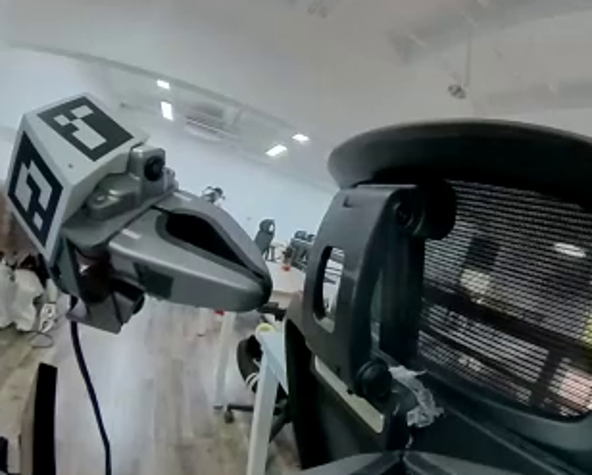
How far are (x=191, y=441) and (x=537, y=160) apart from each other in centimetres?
173.1

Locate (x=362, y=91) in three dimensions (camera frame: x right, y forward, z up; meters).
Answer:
(0.651, 3.233, 1.678)

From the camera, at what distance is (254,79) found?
316.0cm

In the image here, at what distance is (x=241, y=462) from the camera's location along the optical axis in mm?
1203

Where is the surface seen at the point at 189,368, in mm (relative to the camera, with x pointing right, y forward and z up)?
(-819, 2030, -890)

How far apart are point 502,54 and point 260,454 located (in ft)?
12.009

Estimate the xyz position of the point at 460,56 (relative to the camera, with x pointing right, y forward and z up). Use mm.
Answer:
(1513, 2605, 2000)

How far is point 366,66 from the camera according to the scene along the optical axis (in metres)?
3.184

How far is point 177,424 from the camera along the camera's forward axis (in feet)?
4.639

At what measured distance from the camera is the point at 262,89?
10.461 ft

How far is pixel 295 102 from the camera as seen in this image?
10.638 ft

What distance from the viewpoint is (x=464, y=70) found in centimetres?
270.5

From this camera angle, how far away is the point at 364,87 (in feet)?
10.584

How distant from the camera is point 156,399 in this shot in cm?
159.0

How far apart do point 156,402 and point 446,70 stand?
3.898 meters
